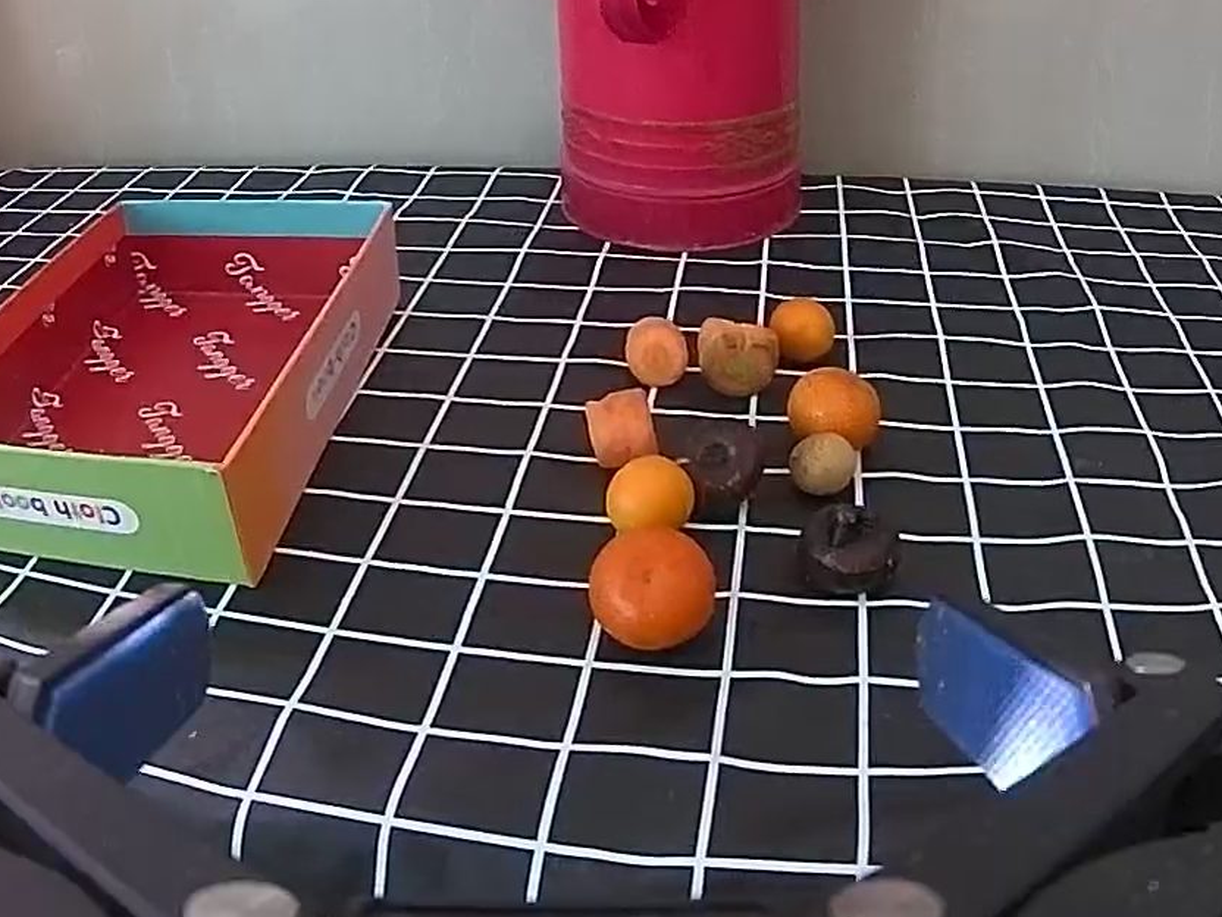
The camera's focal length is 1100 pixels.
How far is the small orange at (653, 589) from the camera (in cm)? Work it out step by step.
True size ≈ 4.2 cm
Edges: (588, 589), (714, 589)
Size in pixels = 714 - 588 = 126 px
Depth = focal length × true size / size in pixels = 1100 × 4.2 / 126 = 36.7 cm
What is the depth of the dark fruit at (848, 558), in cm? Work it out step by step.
True size ≈ 3.2 cm
Edges: (848, 504), (848, 594)
Size in pixels = 594 - 504 = 90 px
Depth = focal length × true size / size in pixels = 1100 × 3.2 / 90 = 39.1 cm
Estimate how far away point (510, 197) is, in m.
0.709
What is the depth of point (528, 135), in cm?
77.2
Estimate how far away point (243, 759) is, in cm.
32.3
